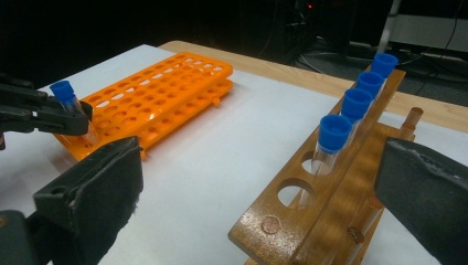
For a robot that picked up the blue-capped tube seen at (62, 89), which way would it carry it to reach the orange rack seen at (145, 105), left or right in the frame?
Right.
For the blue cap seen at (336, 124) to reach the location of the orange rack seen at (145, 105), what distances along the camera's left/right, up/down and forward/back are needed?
Left by 6.7 inches, up by 1.2 inches, forward by 6.8 inches.
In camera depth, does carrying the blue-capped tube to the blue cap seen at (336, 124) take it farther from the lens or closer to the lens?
Closer.
